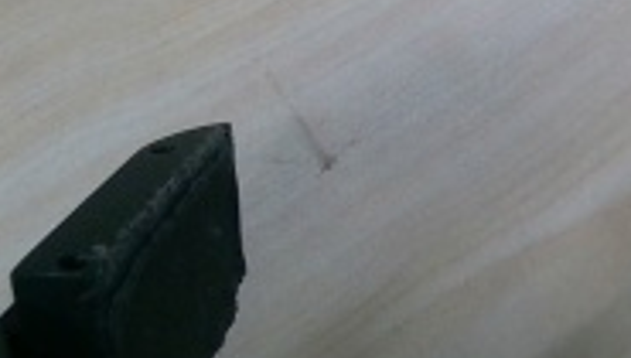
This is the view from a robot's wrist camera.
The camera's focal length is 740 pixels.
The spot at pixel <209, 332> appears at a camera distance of 0.091 m.
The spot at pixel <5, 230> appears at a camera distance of 0.149 m.
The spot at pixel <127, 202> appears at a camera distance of 0.082 m.
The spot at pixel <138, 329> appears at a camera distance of 0.075 m.
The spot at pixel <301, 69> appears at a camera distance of 0.151 m.
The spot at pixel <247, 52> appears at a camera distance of 0.155 m.
